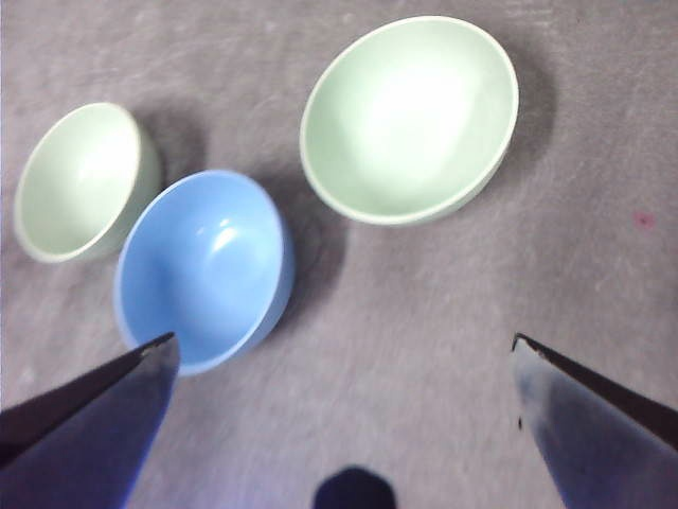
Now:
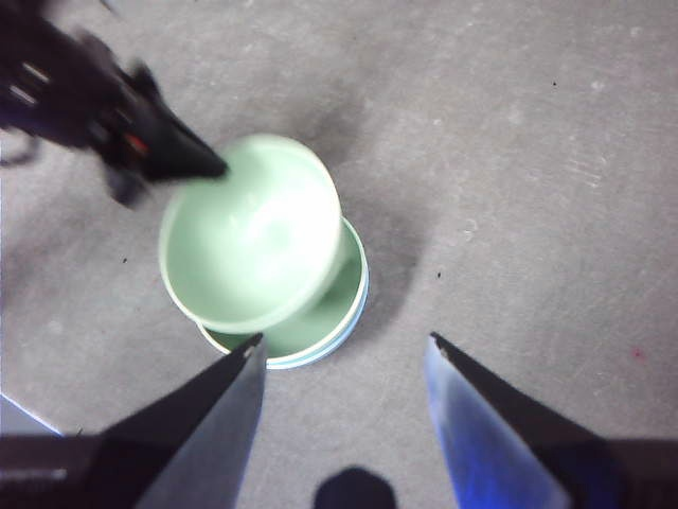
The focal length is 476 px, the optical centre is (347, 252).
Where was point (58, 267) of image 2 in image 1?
[15, 316]
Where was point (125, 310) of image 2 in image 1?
[80, 341]
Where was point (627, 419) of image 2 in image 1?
[646, 308]
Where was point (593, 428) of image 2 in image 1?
[603, 332]
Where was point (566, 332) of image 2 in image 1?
[544, 221]
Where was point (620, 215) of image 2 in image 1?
[584, 49]
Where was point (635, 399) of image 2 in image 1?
[650, 279]
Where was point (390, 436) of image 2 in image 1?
[365, 403]
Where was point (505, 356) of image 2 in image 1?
[476, 273]
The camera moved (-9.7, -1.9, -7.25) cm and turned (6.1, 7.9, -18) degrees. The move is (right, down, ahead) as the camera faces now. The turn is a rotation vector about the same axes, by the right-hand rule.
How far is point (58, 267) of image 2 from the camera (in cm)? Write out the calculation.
Same point in image 1: (15, 316)
Lens distortion: small
Without the rotation = (15, 316) rotated by (-6.1, -7.9, 18) degrees = (-109, 247)
Shift in x = -109 − 58 = -167 px
Pixels from centre = -109 − 347 = -456 px
Depth = (focal length × move right − pixels from centre × move ahead) ÷ shift = (476 × (-9.7) − (-456) × (-7.25)) ÷ (-167) = (-4617.2 − 3306) ÷ (-167) = -7923.2 ÷ (-167) = 47.4 cm
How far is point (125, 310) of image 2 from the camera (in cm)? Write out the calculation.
Same point in image 1: (80, 341)
Lens distortion: small
Without the rotation = (80, 341) rotated by (-6.1, -7.9, 18) degrees = (-44, 296)
Shift in x = -44 − 125 = -169 px
Pixels from centre = -44 − 347 = -391 px
Depth = (focal length × move right − pixels from centre × move ahead) ÷ shift = (476 × (-9.7) − (-391) × (-7.25)) ÷ (-169) = (-4617.2 − 2834.75) ÷ (-169) = -7451.95 ÷ (-169) = 44.1 cm
